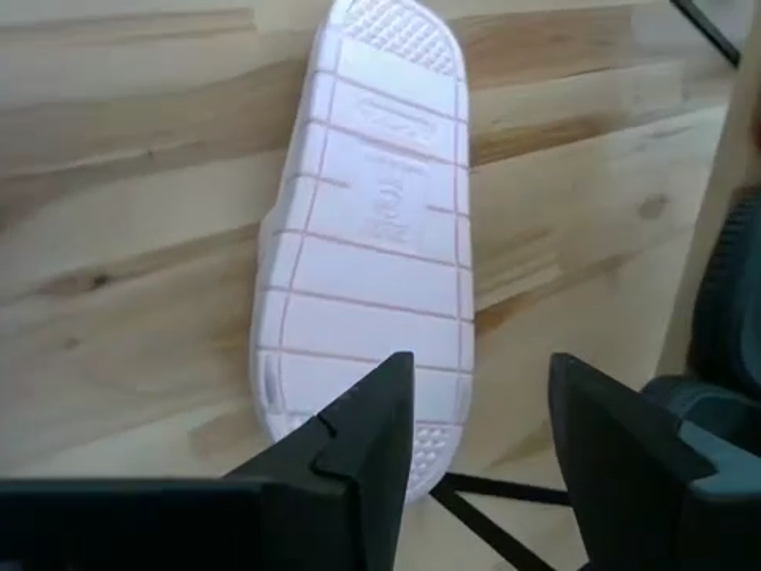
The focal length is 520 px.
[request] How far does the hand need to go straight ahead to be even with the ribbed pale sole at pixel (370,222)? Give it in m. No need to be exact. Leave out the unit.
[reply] 0.13
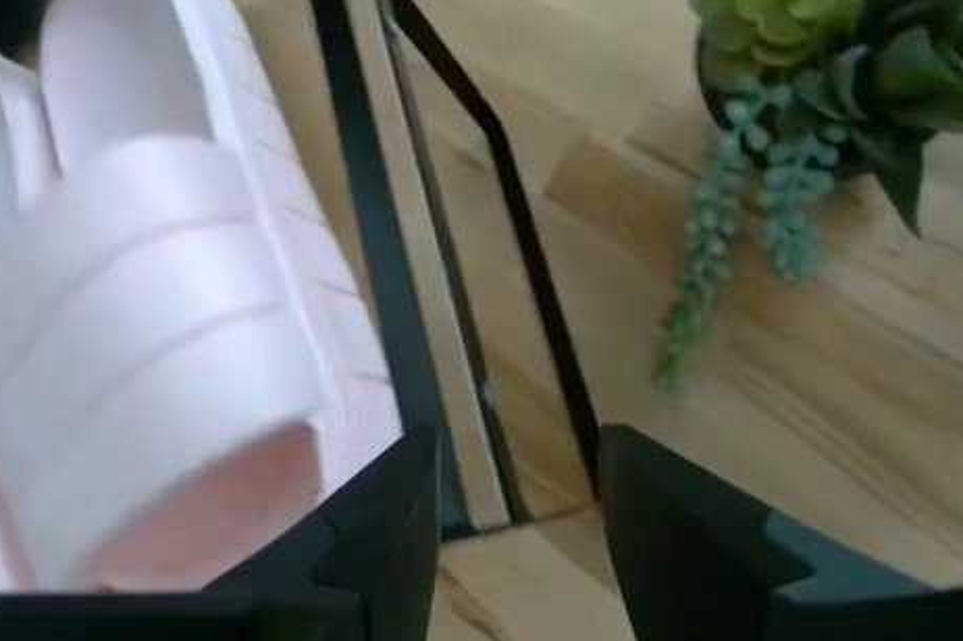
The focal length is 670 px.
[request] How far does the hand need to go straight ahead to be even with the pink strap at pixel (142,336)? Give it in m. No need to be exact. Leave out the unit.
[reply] 0.05
